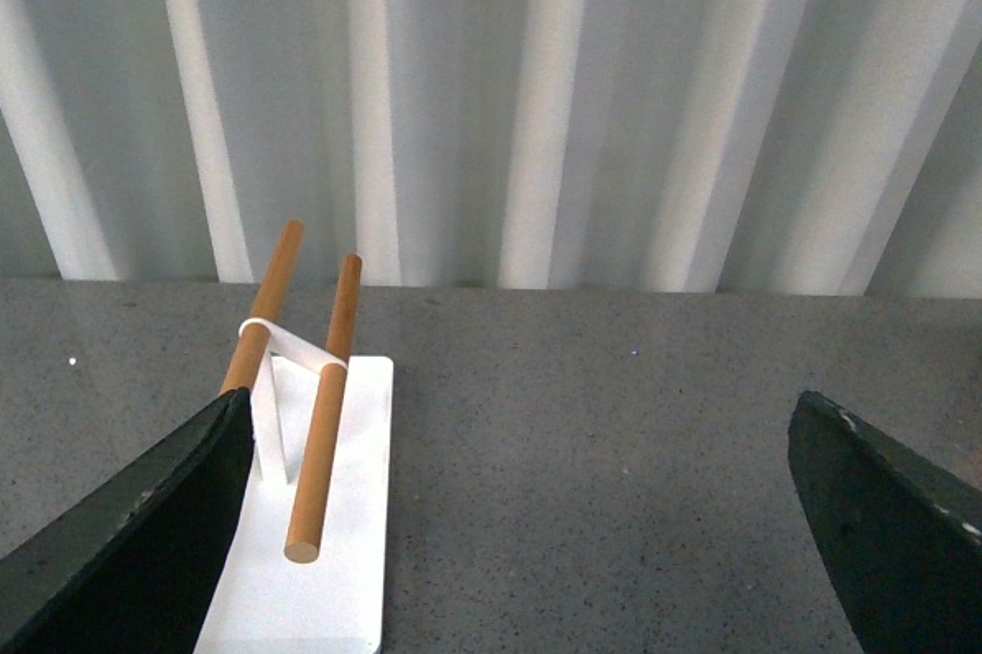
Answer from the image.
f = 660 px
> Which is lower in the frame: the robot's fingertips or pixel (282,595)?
pixel (282,595)
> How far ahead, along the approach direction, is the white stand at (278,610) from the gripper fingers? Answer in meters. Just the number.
0.15
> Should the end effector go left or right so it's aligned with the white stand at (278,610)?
left
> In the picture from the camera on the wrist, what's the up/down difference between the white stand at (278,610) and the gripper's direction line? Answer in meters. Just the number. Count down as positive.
0.27
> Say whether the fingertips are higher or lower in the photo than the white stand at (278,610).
higher
